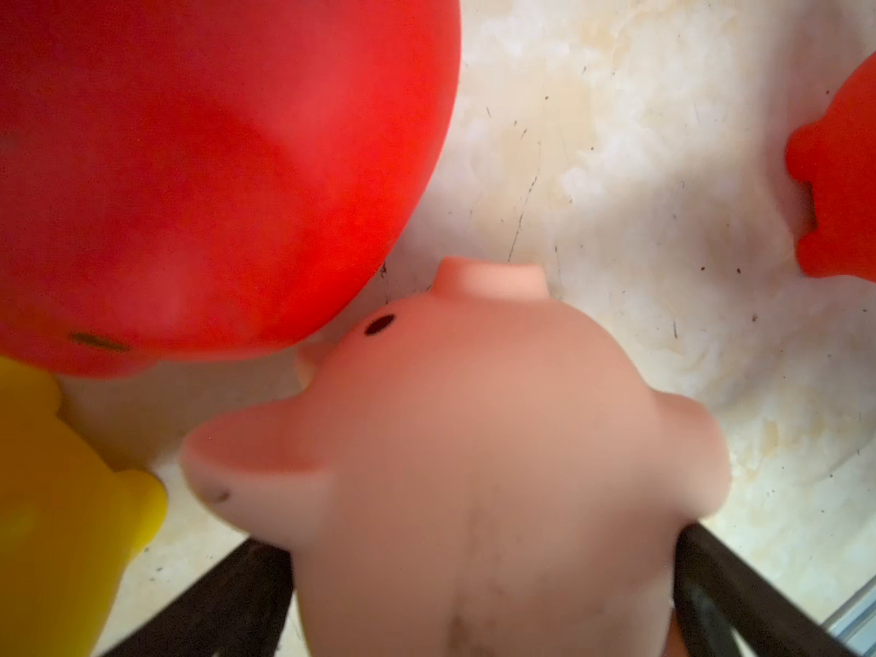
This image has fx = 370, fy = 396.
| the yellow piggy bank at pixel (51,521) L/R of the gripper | Left. |
